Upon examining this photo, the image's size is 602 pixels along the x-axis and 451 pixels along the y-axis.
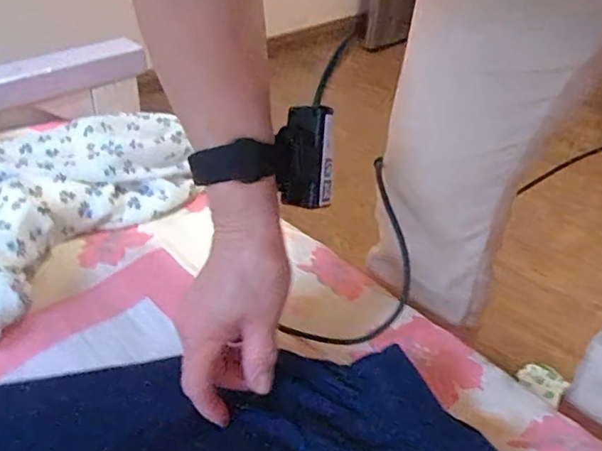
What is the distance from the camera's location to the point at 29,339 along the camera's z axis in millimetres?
432

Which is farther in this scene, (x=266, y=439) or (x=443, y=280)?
(x=443, y=280)

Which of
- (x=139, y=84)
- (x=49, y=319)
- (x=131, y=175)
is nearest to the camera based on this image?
(x=49, y=319)

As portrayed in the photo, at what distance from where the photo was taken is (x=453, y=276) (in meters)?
0.527

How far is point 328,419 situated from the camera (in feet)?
1.277

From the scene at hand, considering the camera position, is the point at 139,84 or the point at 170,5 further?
the point at 139,84

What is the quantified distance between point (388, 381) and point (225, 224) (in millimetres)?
162

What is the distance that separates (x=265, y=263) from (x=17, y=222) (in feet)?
0.841

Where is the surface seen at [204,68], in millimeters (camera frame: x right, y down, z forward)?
(-59, -95, 341)

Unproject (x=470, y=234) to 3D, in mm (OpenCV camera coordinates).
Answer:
(142, 8, 493)

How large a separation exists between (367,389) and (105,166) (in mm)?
348

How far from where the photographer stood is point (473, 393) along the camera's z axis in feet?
1.480

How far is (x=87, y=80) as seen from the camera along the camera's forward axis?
0.727m

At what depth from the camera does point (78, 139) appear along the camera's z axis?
2.012 feet

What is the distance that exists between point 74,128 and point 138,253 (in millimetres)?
189

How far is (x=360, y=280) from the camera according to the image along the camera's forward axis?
21.28 inches

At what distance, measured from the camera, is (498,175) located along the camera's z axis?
1.573 feet

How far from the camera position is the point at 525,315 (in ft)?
4.012

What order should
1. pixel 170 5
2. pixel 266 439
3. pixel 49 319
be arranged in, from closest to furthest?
pixel 170 5
pixel 266 439
pixel 49 319

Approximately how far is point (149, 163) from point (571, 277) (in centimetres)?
98.3

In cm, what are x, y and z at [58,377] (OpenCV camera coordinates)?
(-17.8, 11.1, 39.0)

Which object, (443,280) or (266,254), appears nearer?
(266,254)

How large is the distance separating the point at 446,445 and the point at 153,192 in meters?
0.384
